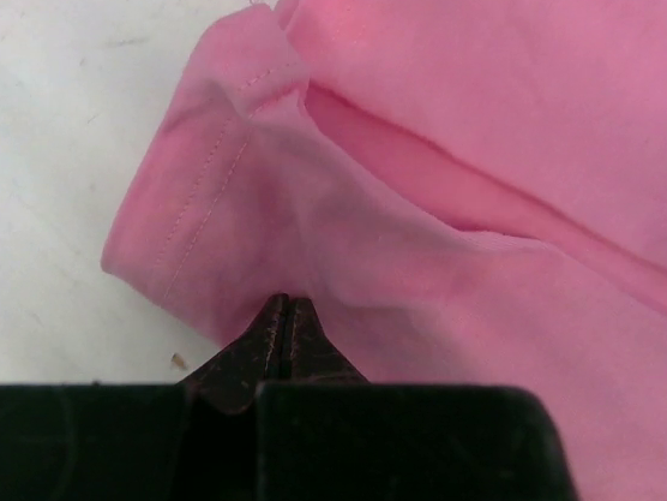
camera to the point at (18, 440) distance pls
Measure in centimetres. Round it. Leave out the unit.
3
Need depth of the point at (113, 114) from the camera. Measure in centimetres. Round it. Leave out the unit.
15
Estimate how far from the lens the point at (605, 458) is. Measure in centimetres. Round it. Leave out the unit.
16
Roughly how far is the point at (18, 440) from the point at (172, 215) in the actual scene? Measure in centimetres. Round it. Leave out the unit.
13
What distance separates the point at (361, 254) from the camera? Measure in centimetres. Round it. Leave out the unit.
15
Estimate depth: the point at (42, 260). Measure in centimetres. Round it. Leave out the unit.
16
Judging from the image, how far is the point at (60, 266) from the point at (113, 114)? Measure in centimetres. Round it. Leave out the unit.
6
